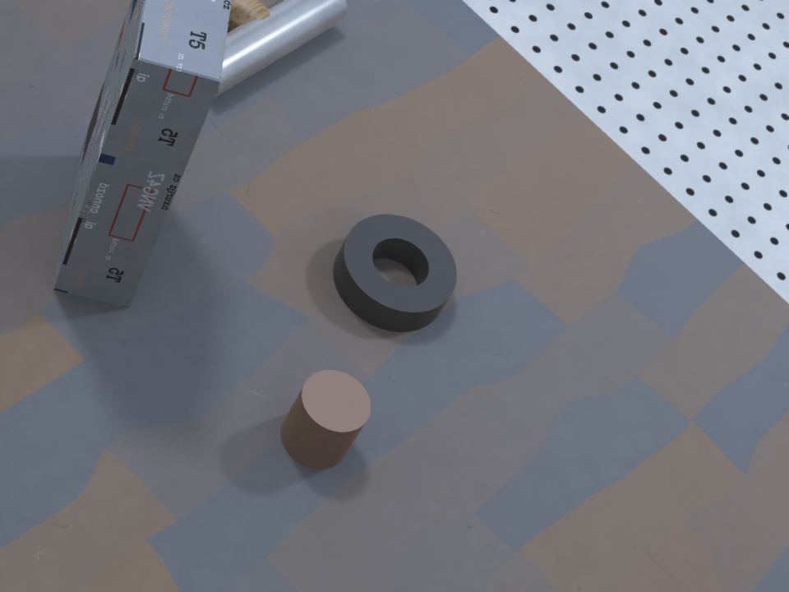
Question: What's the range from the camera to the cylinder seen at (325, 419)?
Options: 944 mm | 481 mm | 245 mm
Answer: 944 mm

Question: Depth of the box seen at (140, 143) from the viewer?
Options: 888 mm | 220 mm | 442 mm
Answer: 888 mm

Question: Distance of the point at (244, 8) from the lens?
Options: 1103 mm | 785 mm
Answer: 1103 mm

